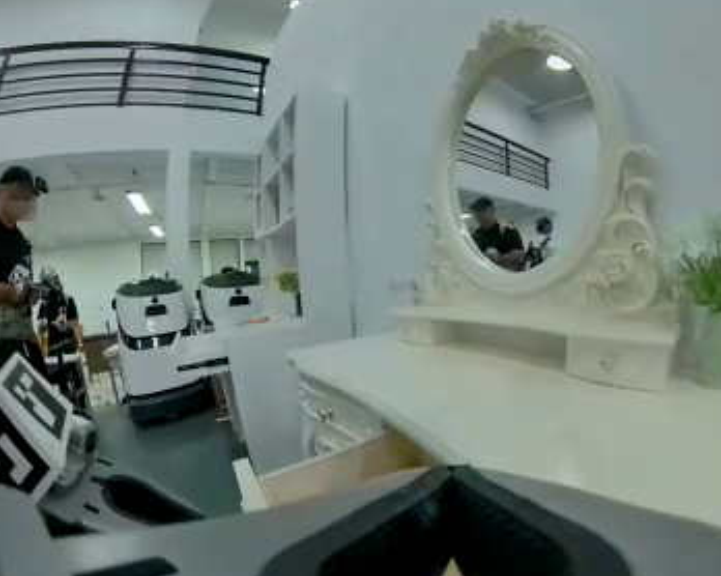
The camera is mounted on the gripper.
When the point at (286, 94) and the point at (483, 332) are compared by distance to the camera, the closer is the point at (483, 332).
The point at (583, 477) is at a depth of 0.20 m.
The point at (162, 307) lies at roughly 2.42 m from the camera.
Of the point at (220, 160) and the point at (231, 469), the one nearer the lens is the point at (231, 469).
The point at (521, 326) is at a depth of 0.52 m.
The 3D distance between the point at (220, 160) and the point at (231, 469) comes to 3.26 m.
